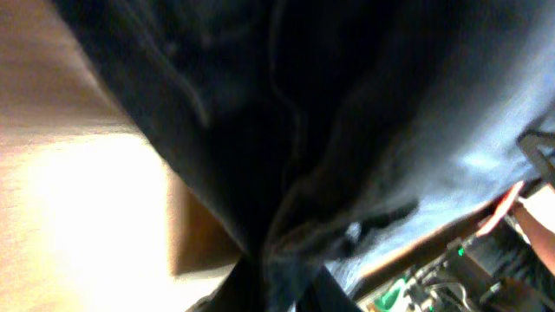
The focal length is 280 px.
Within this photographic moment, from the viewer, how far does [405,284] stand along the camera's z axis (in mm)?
443

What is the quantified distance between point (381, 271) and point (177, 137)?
40.3 cm

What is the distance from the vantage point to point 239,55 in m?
0.079

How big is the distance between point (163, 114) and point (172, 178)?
0.083 ft

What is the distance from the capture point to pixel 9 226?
0.249 feet

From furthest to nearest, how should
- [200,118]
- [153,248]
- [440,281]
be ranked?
[440,281], [153,248], [200,118]

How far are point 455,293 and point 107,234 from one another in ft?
1.722

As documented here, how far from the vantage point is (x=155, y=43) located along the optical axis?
0.066 m

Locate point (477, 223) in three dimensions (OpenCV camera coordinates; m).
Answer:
(0.350, 0.118, 0.493)

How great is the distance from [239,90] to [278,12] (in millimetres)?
24

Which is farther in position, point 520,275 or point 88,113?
point 520,275

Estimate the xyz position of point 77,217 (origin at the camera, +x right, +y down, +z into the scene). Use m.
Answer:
(-0.061, 0.018, 0.085)

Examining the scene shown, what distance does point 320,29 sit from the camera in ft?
0.281

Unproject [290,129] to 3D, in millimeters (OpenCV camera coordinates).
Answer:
(4, -10, 103)

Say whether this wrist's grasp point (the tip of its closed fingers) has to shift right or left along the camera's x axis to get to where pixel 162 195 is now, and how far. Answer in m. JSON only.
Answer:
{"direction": "left", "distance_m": 0.039}

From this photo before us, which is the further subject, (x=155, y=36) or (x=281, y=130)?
(x=281, y=130)

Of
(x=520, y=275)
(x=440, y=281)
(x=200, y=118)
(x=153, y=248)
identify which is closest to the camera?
(x=200, y=118)

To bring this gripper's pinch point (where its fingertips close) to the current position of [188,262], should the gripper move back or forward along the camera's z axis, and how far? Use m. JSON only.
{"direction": "forward", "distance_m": 0.036}

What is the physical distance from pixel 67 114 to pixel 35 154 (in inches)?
0.52

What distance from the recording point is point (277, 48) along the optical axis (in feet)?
0.271

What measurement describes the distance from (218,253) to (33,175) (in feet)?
0.288

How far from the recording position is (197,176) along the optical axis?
9.5cm

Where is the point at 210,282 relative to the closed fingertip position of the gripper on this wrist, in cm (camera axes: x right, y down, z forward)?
(-3.7, 3.6, 6.0)

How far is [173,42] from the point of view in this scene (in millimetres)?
68

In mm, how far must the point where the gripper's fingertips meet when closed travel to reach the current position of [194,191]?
36

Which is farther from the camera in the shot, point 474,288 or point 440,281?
point 440,281

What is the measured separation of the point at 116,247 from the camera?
0.102 m
